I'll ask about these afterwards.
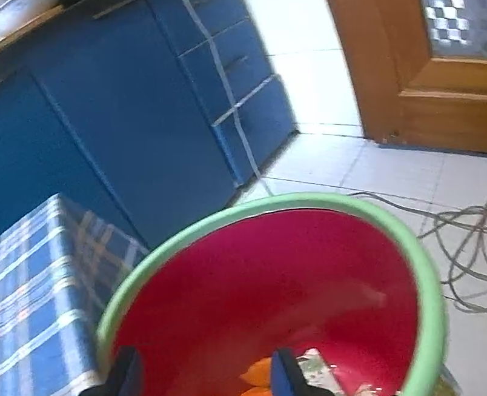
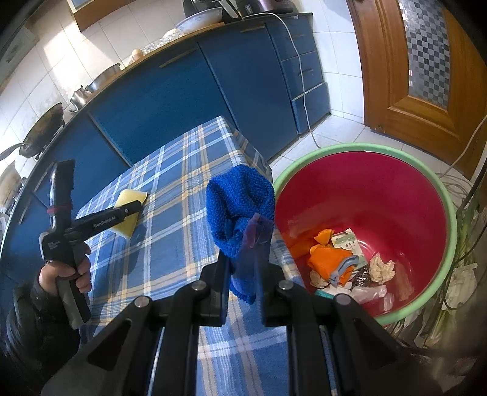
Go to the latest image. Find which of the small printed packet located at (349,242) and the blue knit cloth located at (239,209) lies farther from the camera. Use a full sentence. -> Measured from the camera, the farther of the small printed packet located at (349,242) and the blue knit cloth located at (239,209) is the small printed packet.
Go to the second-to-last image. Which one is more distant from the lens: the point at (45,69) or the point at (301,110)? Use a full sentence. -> Given the point at (45,69) and the point at (301,110), the farther one from the lens is the point at (301,110).
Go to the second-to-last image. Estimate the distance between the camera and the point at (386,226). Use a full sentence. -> As far as I can tell, the point at (386,226) is 232mm from the camera.
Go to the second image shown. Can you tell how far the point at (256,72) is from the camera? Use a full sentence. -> The picture puts the point at (256,72) at a depth of 716mm.
